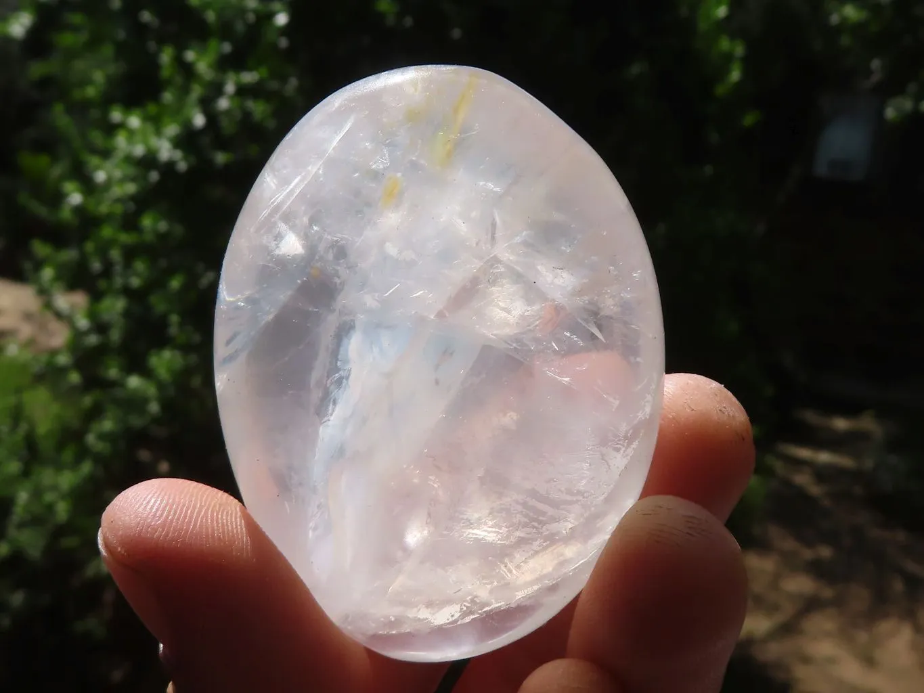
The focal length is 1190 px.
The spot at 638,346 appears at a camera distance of 5 inches.
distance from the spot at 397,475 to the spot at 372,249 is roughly 1 inch
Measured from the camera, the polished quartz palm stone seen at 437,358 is 5 inches away.
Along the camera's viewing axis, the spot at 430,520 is 5 inches out.
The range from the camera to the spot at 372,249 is 5 inches.
